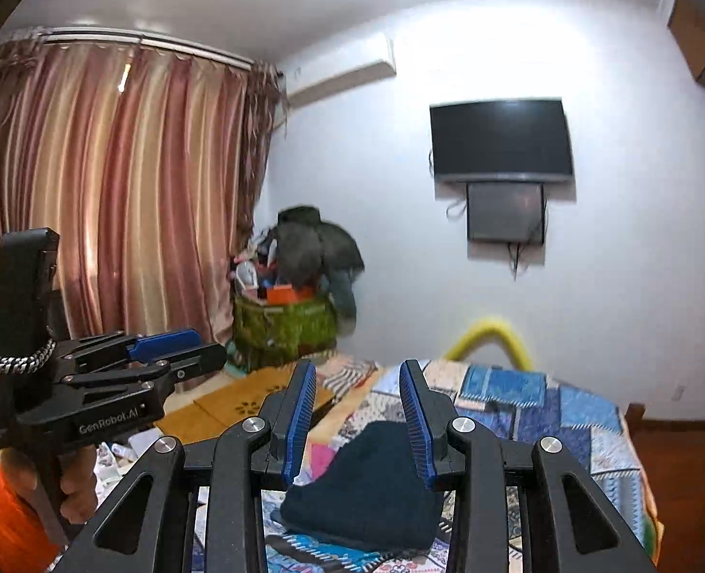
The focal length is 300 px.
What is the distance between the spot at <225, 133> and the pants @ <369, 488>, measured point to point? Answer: I get 2.22 m.
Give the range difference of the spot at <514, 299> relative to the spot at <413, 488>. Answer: The gap is 1.00 m.
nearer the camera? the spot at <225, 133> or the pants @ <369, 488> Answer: Closer: the pants @ <369, 488>
